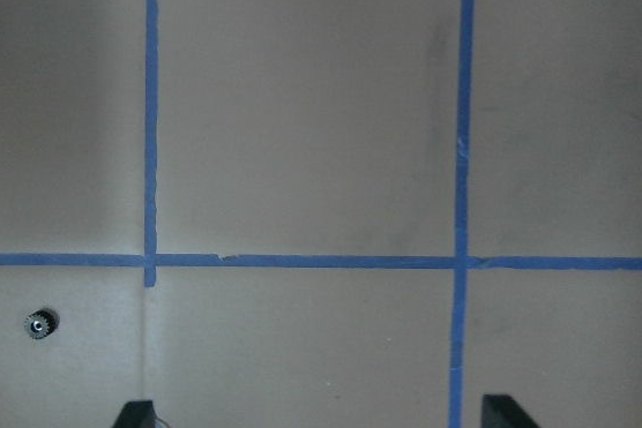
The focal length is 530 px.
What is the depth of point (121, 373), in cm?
43.4
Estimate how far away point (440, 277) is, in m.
0.420
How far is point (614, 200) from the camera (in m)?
0.412
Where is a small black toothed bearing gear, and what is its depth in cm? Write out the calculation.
Position in the image: (39, 323)
Edge pixels: (26, 331), (57, 316)
Size in pixels = sqrt((57 - 26)**2 + (331 - 316)**2) = 34 px
Physical size ~ 2.7 cm
Depth = focal length * physical size / size in pixels = 530 * 2.7 / 34 = 42.1 cm
